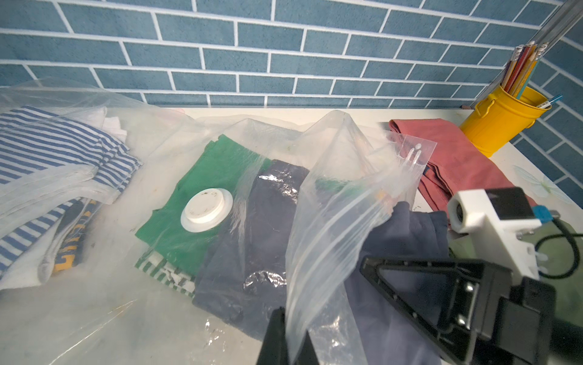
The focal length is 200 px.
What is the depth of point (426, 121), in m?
0.432
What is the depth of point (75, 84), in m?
0.353
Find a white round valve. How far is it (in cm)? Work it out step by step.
Location: (207, 208)
Edges: (194, 195), (218, 224)
Apparent span = √((218 − 194)² + (224 − 195)²) = 38 px
Actual span ≈ 4.9 cm
Distance = focal length × actual span / apparent span = 200 × 4.9 / 38 = 25.8 cm
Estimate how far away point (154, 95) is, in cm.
39.9
